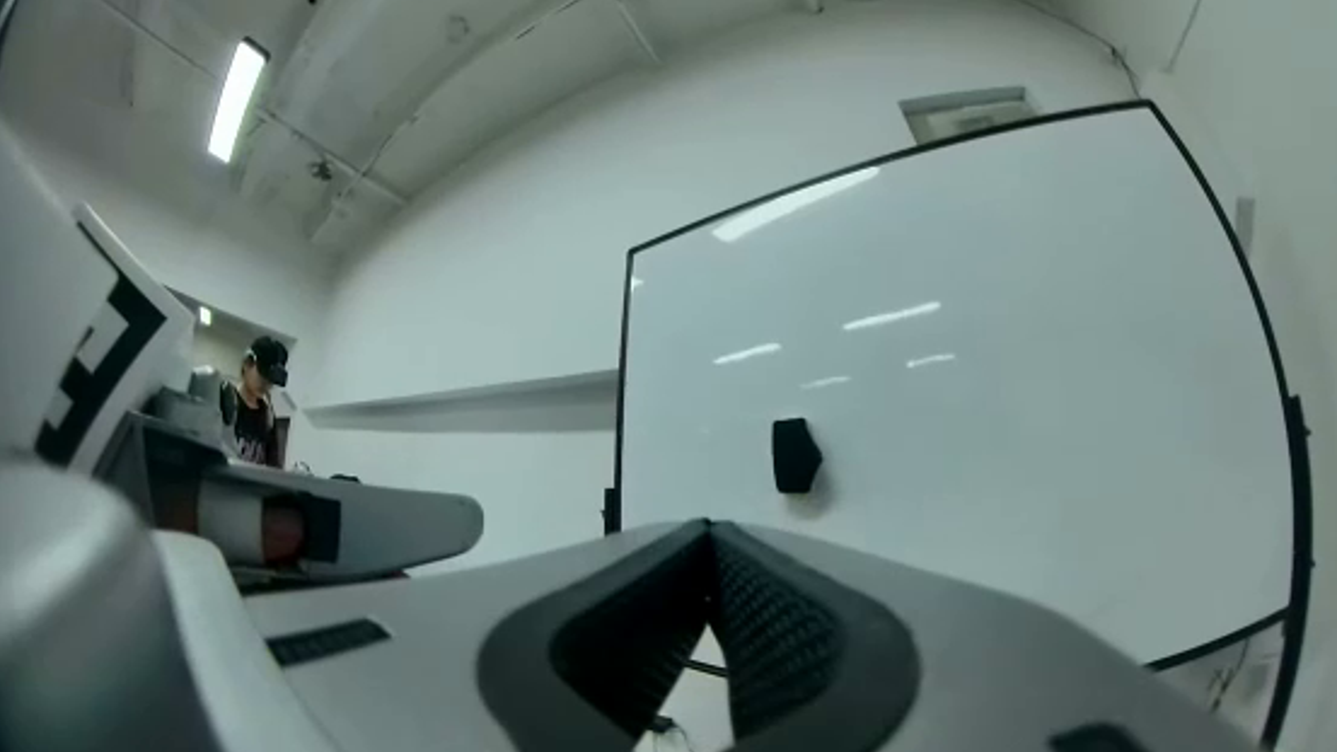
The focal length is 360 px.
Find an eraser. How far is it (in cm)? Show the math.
Pixel: (796, 455)
Endpoints: (797, 419), (797, 494)
Apparent size = 494 - 419 = 75 px
Actual size: about 11.2 cm
Distance = focal length * actual size / apparent size = 360 * 11.2 / 75 = 53.8 cm
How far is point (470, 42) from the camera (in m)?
1.500
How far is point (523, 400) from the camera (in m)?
1.336
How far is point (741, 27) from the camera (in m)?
1.504
